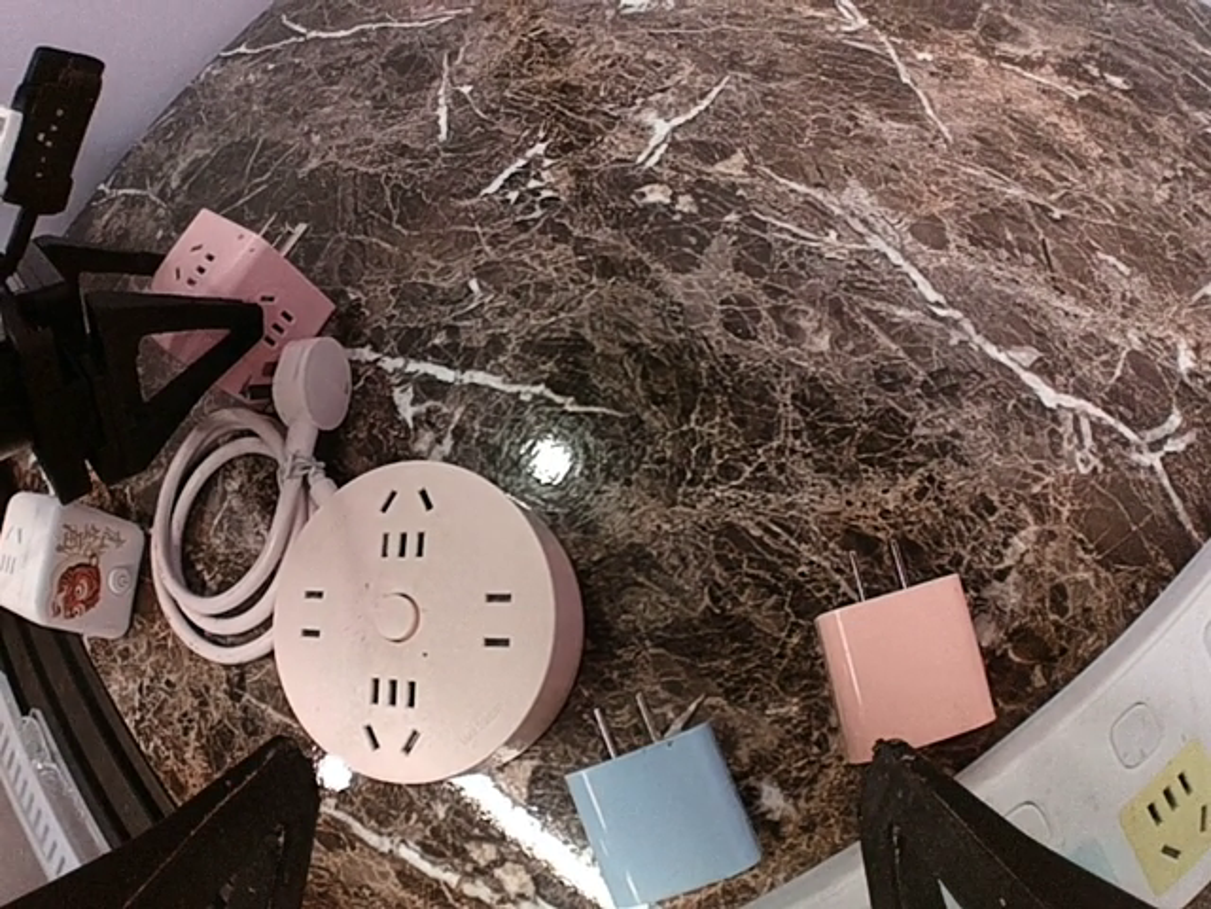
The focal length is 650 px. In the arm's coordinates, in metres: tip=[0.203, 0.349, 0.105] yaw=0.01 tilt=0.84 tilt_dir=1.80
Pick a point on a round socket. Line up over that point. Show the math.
Round socket: at (426, 614)
Spot straight below the gripper: (654, 751)
Gap right in the picture ≈ -0.066 m
Gap up in the picture ≈ 0.038 m
Picture right, in the arm's axes = (cos(yaw), sin(yaw)) = (cos(0.01), sin(0.01)) = (1.000, 0.010)
Picture up, in the arm's axes = (-sin(yaw), cos(yaw)) = (-0.010, 1.000)
Move = gap right × picture right + gap up × picture up = -0.066 × (1.000, 0.010) + 0.038 × (-0.010, 1.000) = (-0.066, 0.037) m
Goal = tip + move = (0.203, 0.349) + (-0.066, 0.037) = (0.137, 0.386) m
Length of the move = √((-0.066)² + 0.037²) = 0.076 m
Already lined up (within 0.02 m)? 0.076 ≥ 0.02, so no
